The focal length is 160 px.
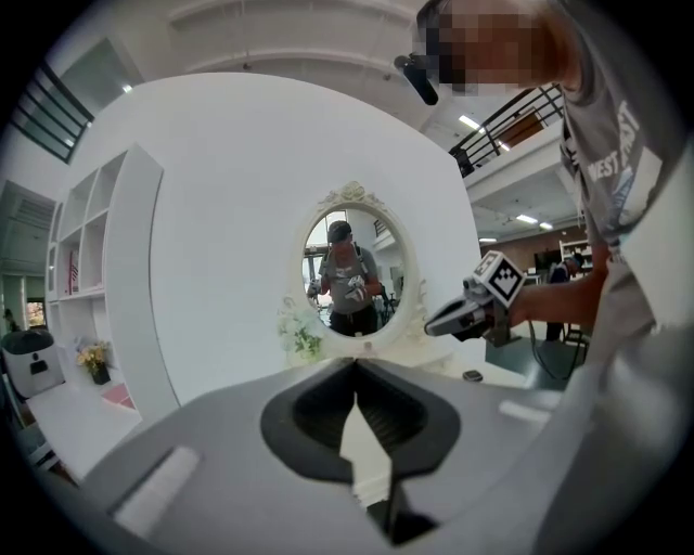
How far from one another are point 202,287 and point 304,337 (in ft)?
1.619

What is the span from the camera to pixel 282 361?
57.6 centimetres

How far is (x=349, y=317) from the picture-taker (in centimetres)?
67.2

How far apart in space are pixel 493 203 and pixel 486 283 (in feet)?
13.931

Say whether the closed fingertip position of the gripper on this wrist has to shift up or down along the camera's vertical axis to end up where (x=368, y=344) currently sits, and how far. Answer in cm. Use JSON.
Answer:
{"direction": "down", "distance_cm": 21.0}

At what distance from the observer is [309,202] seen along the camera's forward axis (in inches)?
24.66

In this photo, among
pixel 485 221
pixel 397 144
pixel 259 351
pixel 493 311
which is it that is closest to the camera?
pixel 493 311

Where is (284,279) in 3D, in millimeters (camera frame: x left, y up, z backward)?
(250, -7, -594)

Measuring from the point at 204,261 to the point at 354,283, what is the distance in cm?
63.0

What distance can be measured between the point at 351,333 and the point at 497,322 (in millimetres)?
529

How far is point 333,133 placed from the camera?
26.75 inches

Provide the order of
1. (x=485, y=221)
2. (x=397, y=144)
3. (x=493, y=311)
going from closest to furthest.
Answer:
1. (x=493, y=311)
2. (x=397, y=144)
3. (x=485, y=221)

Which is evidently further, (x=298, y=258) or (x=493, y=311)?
(x=298, y=258)

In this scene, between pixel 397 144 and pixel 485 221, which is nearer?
pixel 397 144

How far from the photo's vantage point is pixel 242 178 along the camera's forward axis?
0.568 metres

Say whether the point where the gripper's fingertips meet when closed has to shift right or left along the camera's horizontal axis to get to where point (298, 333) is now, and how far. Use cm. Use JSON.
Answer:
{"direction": "left", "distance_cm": 14.9}

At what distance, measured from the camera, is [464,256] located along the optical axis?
885 mm

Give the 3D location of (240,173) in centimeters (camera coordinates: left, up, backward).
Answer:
(48.3, 45.3, -56.6)

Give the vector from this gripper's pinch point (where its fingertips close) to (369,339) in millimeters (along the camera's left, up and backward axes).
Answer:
(-69, -209, -546)

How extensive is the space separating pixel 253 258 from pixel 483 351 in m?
1.489

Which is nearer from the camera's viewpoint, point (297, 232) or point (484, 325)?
point (484, 325)

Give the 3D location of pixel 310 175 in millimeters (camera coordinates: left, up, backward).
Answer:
(174, 446, -635)

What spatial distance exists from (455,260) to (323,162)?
87.4cm

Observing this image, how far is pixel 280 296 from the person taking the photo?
0.587m

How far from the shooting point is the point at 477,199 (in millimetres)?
2447

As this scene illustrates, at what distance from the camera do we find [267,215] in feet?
1.930

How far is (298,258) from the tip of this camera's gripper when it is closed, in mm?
531
